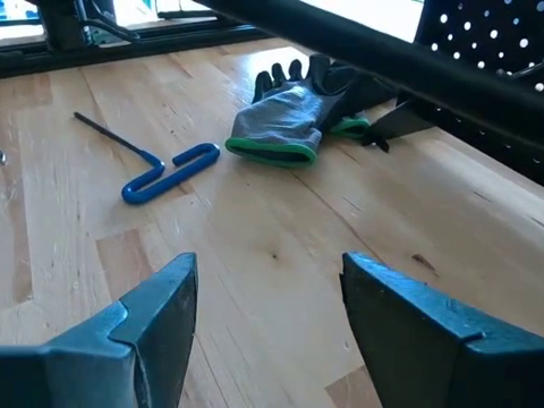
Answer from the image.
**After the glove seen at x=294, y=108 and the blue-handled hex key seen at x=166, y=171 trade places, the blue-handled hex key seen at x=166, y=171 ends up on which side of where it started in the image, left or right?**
Right

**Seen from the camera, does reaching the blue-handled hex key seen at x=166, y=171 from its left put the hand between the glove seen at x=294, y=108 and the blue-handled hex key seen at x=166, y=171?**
No

